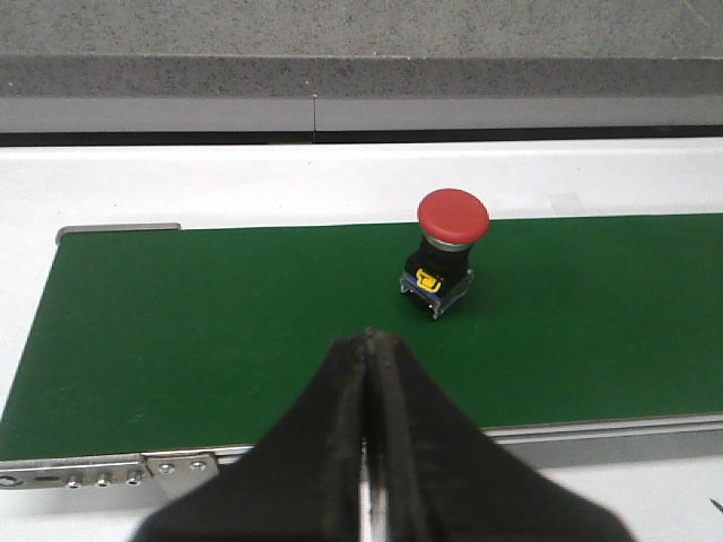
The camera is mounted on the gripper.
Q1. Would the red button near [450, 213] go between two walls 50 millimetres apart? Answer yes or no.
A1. Yes.

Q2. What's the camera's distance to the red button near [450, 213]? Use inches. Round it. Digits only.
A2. 11

